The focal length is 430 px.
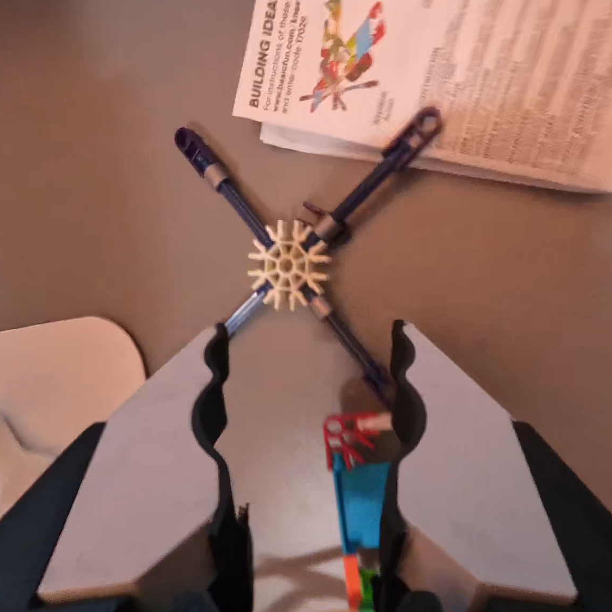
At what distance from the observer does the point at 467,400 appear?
3.74 inches

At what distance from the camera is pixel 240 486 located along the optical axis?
0.211m

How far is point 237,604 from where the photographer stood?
205 millimetres

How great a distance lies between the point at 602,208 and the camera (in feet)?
0.551

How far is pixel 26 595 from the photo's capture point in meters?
0.055

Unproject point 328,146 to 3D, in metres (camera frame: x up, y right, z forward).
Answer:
(0.064, 0.010, 0.195)

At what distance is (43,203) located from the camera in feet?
0.786

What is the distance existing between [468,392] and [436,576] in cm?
4.6

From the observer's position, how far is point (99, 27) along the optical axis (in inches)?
8.95

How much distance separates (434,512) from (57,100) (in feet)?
0.849

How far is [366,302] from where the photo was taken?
0.193 meters

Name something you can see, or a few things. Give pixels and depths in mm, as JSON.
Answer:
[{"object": "blue-panelled model", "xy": [361, 485], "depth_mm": 178}, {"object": "cream snowflake hub", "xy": [287, 270], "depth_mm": 194}]

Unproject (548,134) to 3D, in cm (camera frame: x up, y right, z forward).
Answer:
(5.6, 8.4, 15.9)

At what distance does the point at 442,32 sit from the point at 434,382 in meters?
0.134

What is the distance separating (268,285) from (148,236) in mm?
72
